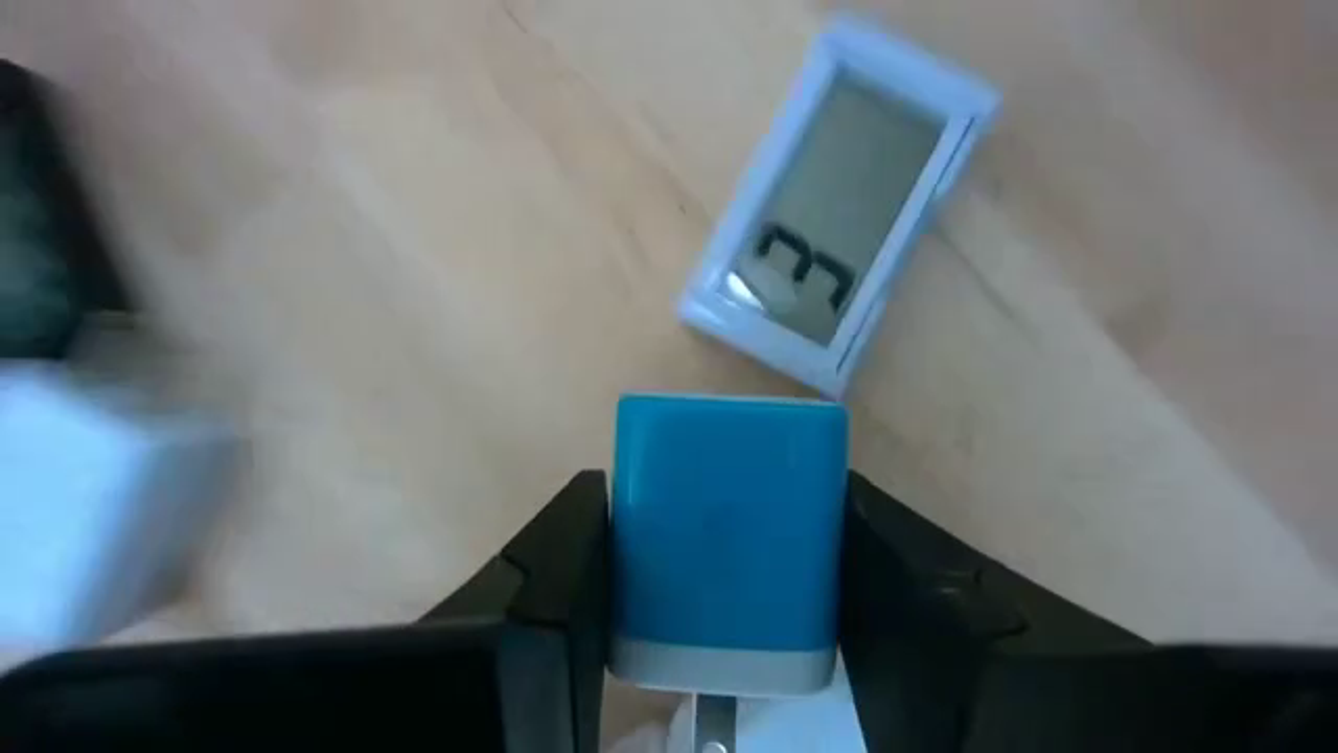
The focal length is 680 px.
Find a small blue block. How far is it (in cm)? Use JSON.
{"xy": [726, 521], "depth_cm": 8.0}
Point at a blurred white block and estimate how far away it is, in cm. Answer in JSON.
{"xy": [86, 513], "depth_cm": 11.9}
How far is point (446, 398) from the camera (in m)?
0.138
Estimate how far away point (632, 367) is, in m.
0.135
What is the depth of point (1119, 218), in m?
0.128
